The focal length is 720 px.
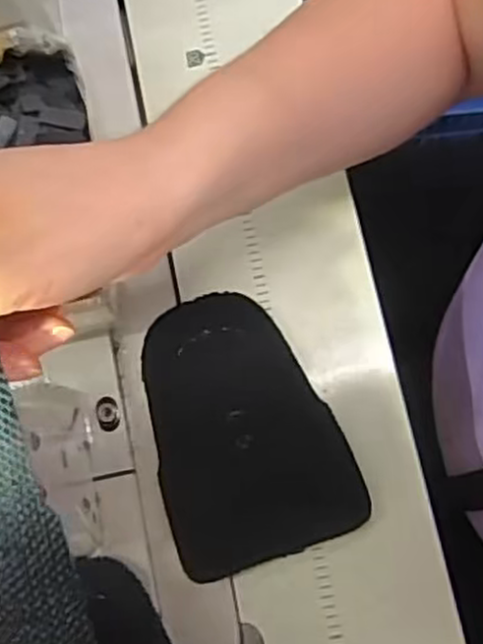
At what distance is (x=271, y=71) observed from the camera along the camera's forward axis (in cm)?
28.9

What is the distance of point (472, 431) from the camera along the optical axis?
1.491ft

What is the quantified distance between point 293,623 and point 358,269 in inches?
7.72

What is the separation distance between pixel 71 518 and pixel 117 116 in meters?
0.223

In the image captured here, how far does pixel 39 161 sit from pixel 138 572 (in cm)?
23.6

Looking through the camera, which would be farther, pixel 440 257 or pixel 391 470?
pixel 440 257

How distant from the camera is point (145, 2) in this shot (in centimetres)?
46.4

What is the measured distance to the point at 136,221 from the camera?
0.237 metres

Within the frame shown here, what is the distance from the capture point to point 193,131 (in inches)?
10.09

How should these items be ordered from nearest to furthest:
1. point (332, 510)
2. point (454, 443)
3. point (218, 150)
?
point (218, 150) → point (332, 510) → point (454, 443)

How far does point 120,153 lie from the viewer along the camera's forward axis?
24.3 centimetres

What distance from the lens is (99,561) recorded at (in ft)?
1.253

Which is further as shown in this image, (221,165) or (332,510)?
(332,510)

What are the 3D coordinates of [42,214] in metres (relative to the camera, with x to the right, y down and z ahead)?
(-0.062, -0.033, 0.225)

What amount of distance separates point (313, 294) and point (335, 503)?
0.118m

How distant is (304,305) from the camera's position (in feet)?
1.374

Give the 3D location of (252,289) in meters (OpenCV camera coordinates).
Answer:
(0.006, -0.019, 0.422)

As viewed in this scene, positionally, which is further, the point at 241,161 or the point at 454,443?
the point at 454,443

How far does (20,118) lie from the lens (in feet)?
1.324

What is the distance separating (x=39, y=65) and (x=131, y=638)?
1.057ft

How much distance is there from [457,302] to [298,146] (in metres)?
0.239

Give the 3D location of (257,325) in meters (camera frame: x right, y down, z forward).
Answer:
(0.009, 0.002, 0.417)

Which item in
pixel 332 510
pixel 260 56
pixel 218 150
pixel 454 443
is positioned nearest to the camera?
pixel 218 150
